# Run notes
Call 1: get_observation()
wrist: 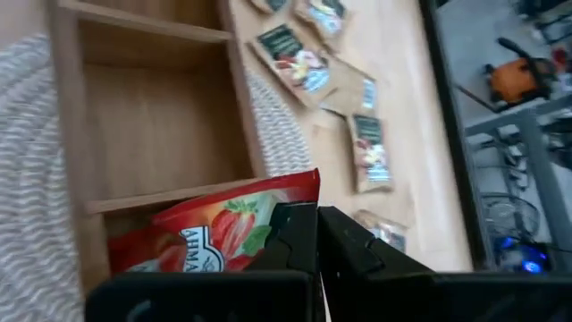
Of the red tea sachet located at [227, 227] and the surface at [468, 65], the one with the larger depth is the surface at [468, 65].
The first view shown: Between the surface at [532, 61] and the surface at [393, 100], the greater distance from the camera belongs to the surface at [532, 61].
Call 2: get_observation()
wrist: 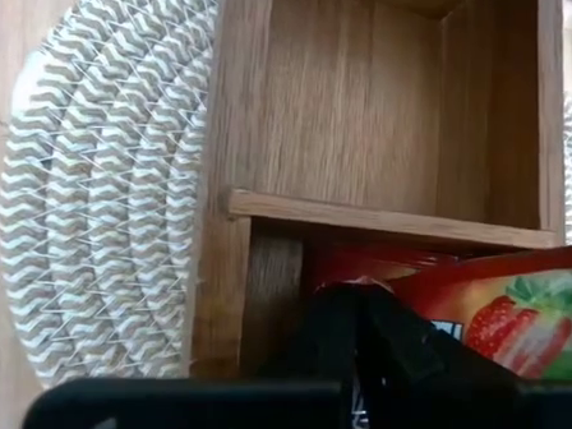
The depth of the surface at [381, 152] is 13.2 centimetres.
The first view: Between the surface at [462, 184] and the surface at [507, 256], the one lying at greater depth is the surface at [507, 256].
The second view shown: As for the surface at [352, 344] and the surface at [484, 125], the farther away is the surface at [484, 125].
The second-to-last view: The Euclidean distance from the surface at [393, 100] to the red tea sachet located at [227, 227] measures 29.6 centimetres.
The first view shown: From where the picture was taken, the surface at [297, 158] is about 22.5 centimetres away.
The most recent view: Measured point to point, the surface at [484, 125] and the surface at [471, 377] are 9.0 centimetres apart.
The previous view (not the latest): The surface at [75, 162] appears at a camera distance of 10.6 centimetres.
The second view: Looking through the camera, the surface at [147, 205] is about 12.0 centimetres away.
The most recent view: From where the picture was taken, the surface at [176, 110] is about 12.5 centimetres away.
